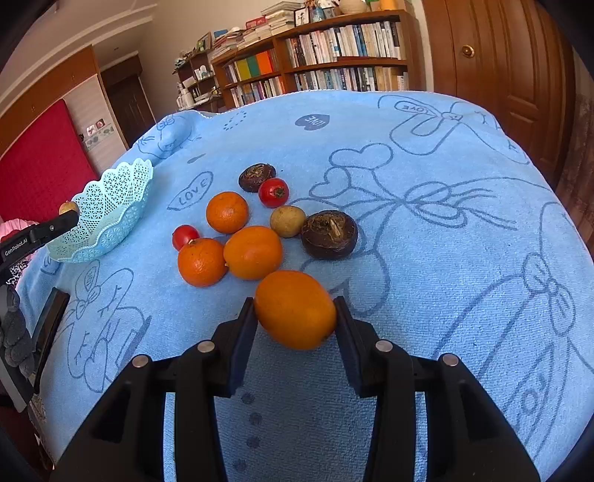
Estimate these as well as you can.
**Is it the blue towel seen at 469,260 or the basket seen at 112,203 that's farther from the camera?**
the basket

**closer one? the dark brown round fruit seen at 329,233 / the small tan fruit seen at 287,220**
the dark brown round fruit

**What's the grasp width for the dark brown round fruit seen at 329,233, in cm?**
4 cm

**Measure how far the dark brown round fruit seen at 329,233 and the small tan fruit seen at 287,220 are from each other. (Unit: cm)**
4 cm

